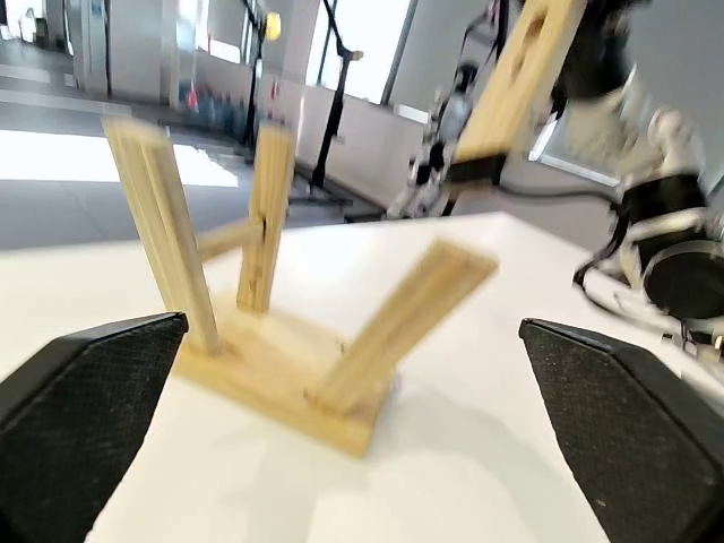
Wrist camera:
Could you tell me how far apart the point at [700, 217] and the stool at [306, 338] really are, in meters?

0.38 m

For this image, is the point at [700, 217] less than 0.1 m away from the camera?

No

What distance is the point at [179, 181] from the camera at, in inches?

8 in

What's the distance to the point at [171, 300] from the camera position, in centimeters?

27 cm

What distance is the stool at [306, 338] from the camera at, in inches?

15 in

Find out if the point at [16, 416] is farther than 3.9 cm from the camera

Yes

